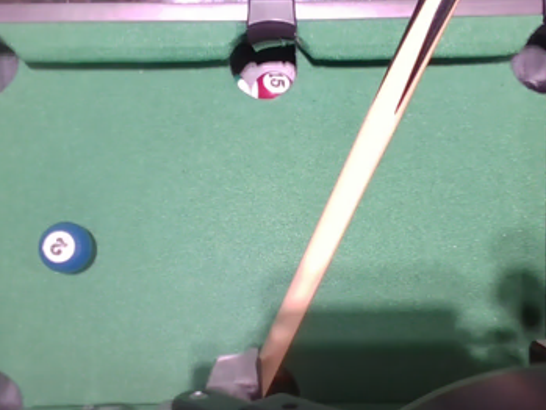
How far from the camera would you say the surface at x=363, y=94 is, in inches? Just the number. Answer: 14.4
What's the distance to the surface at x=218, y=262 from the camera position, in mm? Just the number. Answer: 370
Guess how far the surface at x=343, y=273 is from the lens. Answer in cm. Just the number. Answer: 36.9
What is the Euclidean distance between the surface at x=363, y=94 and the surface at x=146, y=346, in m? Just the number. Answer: 0.173
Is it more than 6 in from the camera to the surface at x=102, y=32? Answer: Yes
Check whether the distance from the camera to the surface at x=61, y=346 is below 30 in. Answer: Yes
